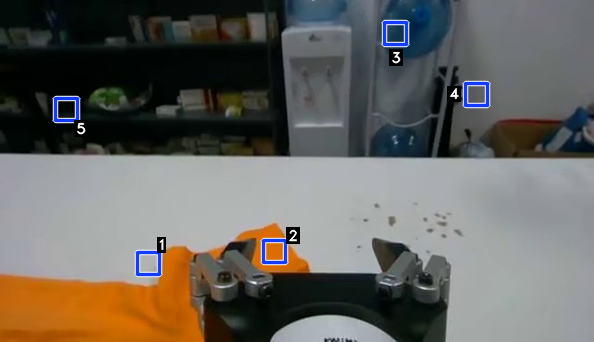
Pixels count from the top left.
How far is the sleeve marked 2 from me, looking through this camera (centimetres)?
Roughly 32cm

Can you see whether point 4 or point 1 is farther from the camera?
Point 4

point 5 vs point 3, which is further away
Point 5

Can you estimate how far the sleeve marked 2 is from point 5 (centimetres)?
Roughly 210cm

